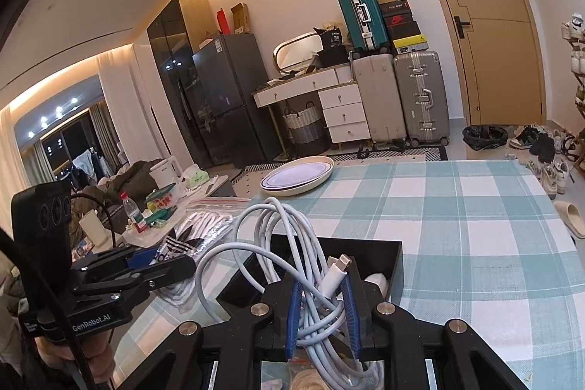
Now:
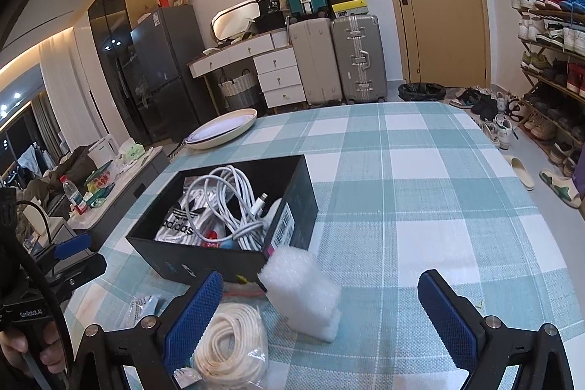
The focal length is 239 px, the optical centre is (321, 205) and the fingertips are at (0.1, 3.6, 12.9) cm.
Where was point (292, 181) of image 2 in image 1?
[394, 272]
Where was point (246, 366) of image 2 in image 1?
out of view
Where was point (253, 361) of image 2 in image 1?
out of view
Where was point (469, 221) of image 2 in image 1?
[532, 301]
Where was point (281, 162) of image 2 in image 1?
[380, 247]
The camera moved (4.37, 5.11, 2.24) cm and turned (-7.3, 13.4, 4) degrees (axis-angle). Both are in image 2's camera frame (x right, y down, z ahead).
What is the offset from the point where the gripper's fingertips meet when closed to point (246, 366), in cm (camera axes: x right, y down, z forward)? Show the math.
In image 1: out of view, so can't triangulate
Depth ≈ 13.4 cm
Right of the camera ≈ -5.3 cm
Down from the camera ≈ 11.3 cm
Offset = (right, down, depth) − fingertips = (-5.3, 11.3, 13.4) − (0.1, 3.6, 12.9) = (-5.4, 7.7, 0.5) cm
Between the fingers? no
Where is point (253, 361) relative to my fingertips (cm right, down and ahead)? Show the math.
In image 1: out of view, so can't triangulate
Depth ≈ 13.9 cm
Right of the camera ≈ -4.9 cm
Down from the camera ≈ 11.1 cm
Offset = (right, down, depth) − fingertips = (-4.9, 11.1, 13.9) − (0.1, 3.6, 12.9) = (-5.0, 7.5, 1.0) cm
Between the fingers? no
